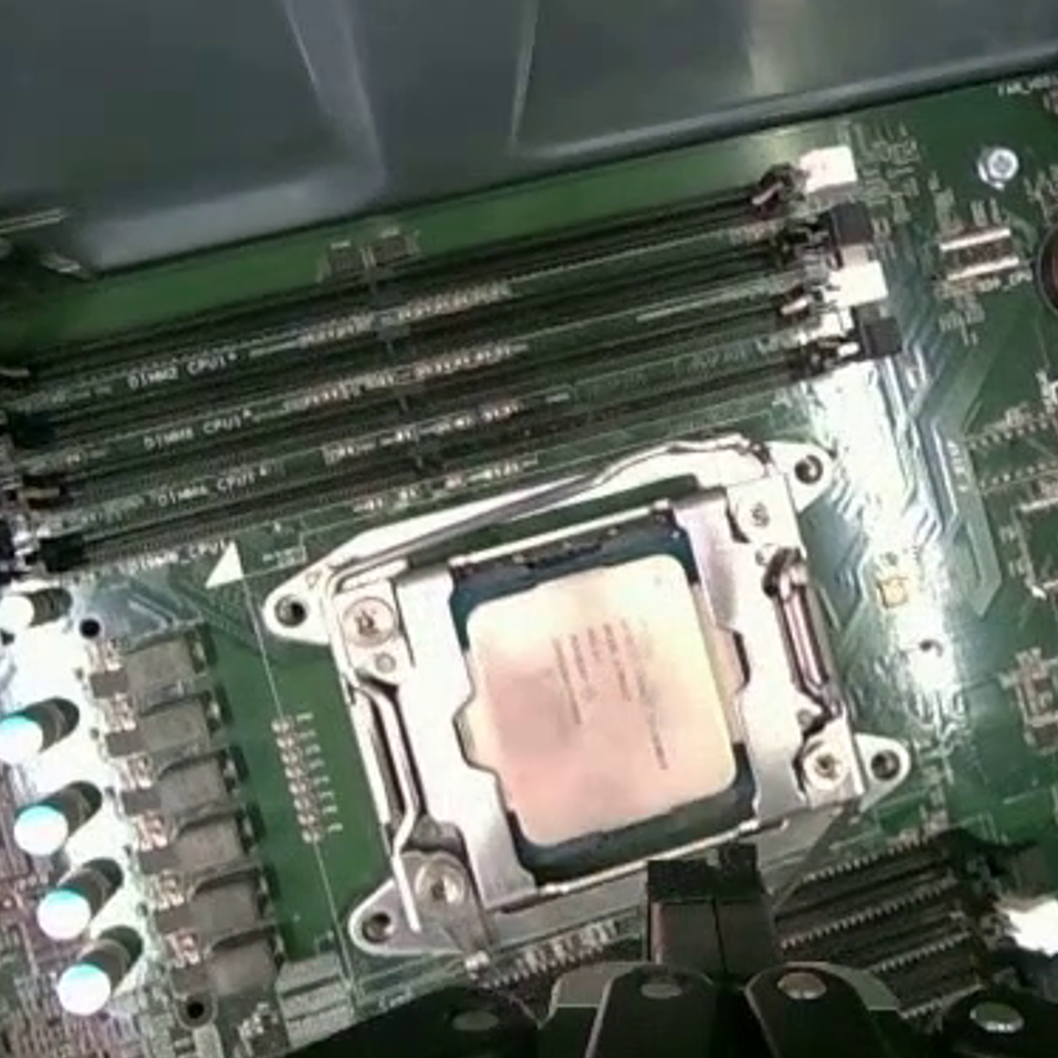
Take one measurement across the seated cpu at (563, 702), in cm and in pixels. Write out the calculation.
Physical size ≈ 8.2 cm
Edge pixels: (362, 754), (822, 636)
Size in the image = √((822 - 362)² + (754 - 636)²) = 475 px
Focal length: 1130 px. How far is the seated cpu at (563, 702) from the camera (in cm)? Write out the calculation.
Depth = focal length × physical size / size in the image = 1130 × 8.2 / 475 = 19.5 cm
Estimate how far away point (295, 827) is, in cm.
18.9
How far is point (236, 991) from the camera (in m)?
0.181
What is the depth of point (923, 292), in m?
0.211
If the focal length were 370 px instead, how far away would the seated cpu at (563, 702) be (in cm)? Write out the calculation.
Depth = focal length × physical size / size in the image = 370 × 8.2 / 475 = 6.4 cm
